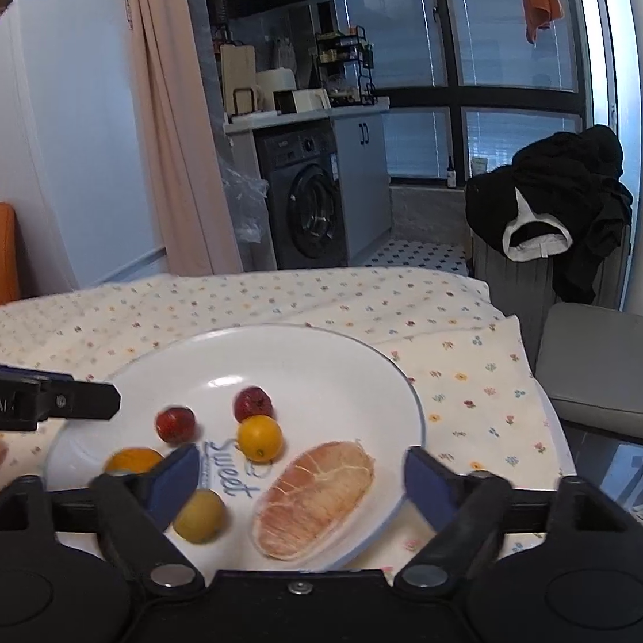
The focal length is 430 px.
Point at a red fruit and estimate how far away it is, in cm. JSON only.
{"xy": [251, 401], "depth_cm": 25.2}
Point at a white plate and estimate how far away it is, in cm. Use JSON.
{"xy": [330, 388], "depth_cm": 26.2}
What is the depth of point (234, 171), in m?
1.488
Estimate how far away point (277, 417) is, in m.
0.262
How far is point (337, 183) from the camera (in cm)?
201.0
